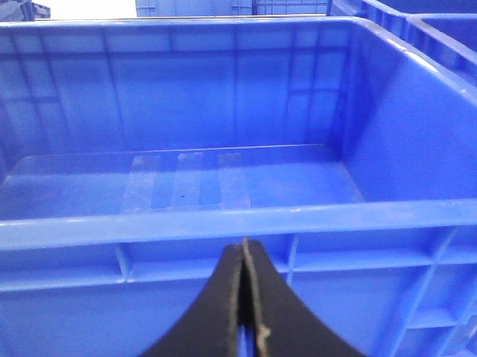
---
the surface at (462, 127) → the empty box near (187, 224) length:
195 mm
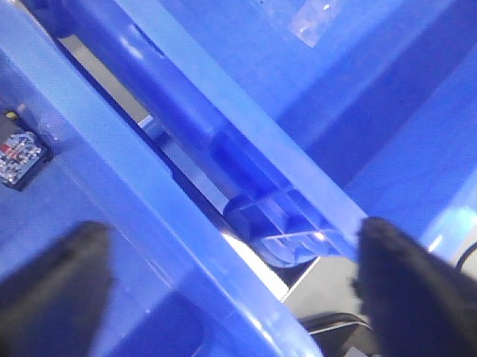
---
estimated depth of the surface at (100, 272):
109 mm
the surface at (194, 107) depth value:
220 mm
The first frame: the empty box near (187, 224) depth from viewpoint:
138 mm
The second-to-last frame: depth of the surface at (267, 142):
465 mm
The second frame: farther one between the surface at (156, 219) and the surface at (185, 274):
the surface at (185, 274)
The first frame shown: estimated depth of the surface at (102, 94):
412 mm
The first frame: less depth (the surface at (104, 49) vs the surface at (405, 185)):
the surface at (405, 185)
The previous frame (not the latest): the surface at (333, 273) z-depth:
162 mm
